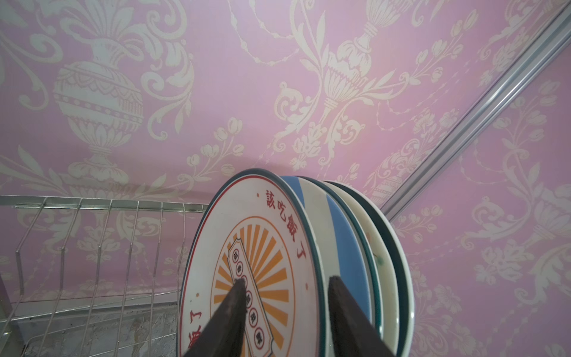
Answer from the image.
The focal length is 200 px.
**Tell me the distance from the viewpoint to the spot at pixel 381,70. I need it in millimeters. Reply in plain English.**
Depth: 315 mm.

**Tell me the distance from the viewpoint to the spot at pixel 386,176. I need it in millimeters. Reply in plain English.**
Depth: 477 mm.

**Tell me the distance from the viewpoint to the spot at pixel 122,73. I need it in millimeters. Reply in plain English.**
Depth: 225 mm.

**Tell me the distance from the viewpoint to the spot at pixel 369,29. I need it in millimeters. Reply in plain English.**
Depth: 275 mm.

**Tell me the distance from the viewpoint to the spot at pixel 431,247. I need it in millimeters. Reply in plain English.**
Depth: 465 mm.

**Tell me the distance from the viewpoint to the spot at pixel 486,65. I need it in millimeters. Reply in plain English.**
Depth: 368 mm.

**From this vantage point, how far off is the spot at pixel 348,161? I need it in millimeters. Reply in plain English.**
The camera is 410 mm from the spot at pixel 348,161.

